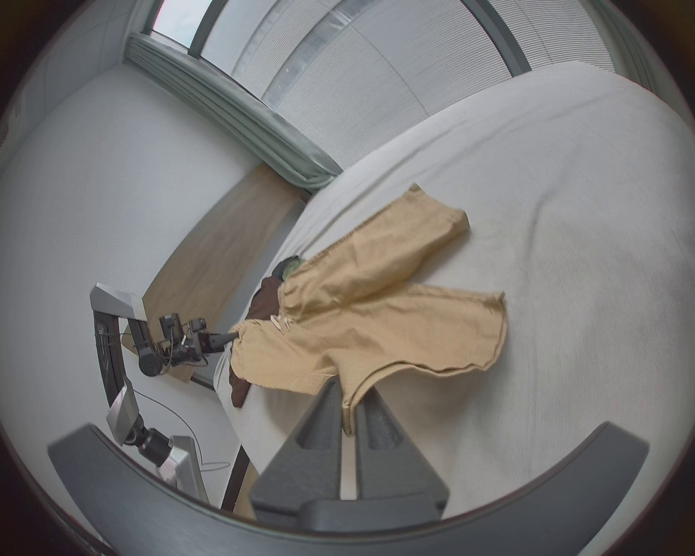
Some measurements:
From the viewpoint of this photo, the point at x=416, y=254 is 26.2 cm away.
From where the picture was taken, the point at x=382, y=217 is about 43.3 cm away.
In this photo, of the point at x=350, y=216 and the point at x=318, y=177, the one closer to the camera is the point at x=350, y=216.
